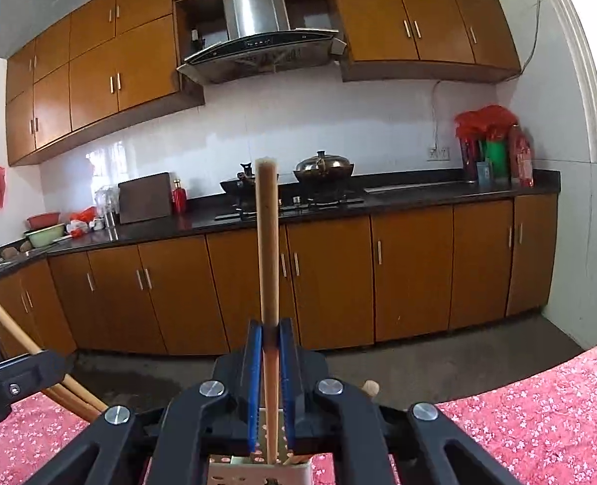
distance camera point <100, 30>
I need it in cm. Estimated at 128.6 centimeters.
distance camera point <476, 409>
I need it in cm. Estimated at 33.6 centimeters.
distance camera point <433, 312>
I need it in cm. Estimated at 143.3 centimeters.
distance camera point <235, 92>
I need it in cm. Estimated at 174.9 centimeters.
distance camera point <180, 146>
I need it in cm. Estimated at 183.9 centimeters.
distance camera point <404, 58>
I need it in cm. Estimated at 133.0 centimeters.
